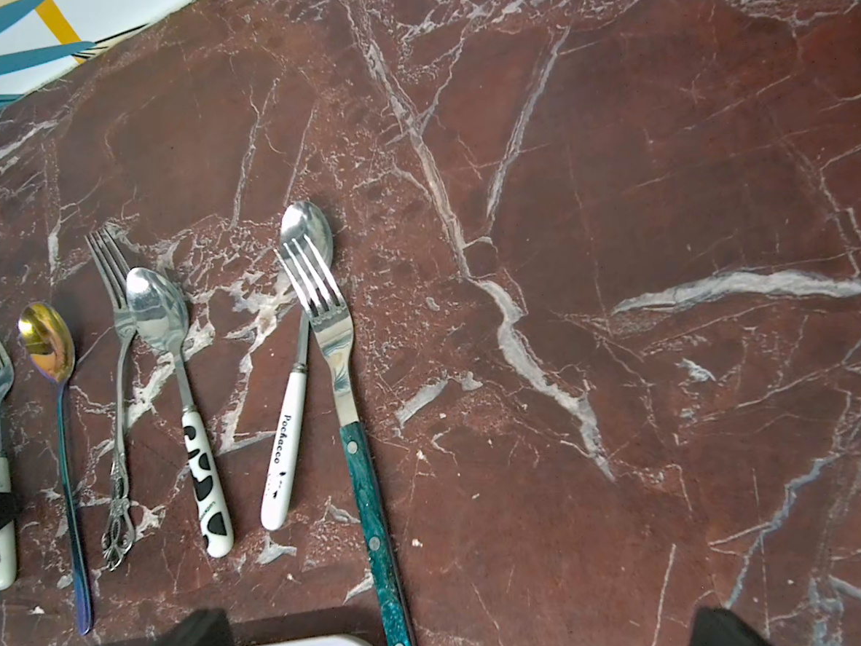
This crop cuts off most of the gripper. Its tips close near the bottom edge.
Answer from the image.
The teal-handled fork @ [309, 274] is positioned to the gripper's left.
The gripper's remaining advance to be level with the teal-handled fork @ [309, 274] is eight inches.
